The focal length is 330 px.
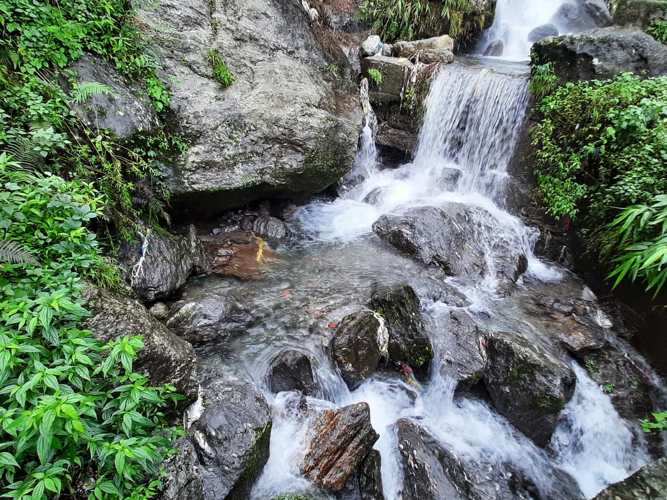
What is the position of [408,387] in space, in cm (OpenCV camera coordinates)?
(102, 185, 438)

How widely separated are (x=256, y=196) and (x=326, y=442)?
4715 mm

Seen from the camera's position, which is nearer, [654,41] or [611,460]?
[611,460]

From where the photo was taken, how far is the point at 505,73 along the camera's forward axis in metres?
7.80

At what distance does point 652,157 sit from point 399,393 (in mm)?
4925

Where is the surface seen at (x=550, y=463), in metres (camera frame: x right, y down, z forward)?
(2.62, 2.57, 3.83)

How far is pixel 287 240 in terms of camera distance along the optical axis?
6689 mm

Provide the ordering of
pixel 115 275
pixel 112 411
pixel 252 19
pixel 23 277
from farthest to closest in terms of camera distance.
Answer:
pixel 252 19
pixel 115 275
pixel 23 277
pixel 112 411

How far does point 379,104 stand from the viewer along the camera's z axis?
343 inches

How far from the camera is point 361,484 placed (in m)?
3.35

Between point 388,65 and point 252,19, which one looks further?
point 388,65

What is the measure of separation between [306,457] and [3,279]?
2.94m

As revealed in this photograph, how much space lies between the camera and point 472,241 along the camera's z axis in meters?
6.40

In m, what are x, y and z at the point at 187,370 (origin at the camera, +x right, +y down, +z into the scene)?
(-1.37, 1.14, 3.25)

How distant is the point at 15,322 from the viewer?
2266 millimetres

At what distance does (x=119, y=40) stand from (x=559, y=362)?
7427 mm

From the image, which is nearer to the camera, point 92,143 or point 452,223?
point 92,143

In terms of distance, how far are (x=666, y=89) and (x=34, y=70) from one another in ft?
29.2

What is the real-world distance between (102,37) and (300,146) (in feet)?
10.2

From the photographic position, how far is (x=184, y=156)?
18.2 ft

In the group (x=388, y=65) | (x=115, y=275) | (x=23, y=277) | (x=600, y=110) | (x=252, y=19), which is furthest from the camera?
(x=388, y=65)

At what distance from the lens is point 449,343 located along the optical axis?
4570 millimetres

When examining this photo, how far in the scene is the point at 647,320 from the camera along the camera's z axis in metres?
4.38
